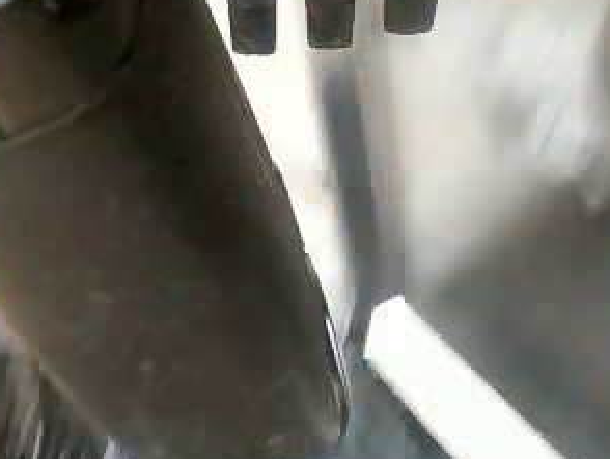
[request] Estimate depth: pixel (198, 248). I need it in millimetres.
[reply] 68 millimetres
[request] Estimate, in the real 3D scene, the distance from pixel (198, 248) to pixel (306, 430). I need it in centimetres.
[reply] 4.0 centimetres
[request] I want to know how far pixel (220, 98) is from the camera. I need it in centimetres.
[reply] 6.5 centimetres
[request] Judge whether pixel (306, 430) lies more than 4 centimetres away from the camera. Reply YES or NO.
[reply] YES
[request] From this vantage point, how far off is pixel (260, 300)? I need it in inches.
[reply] 3.0 inches
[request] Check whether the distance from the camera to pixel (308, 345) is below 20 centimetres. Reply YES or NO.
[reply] YES
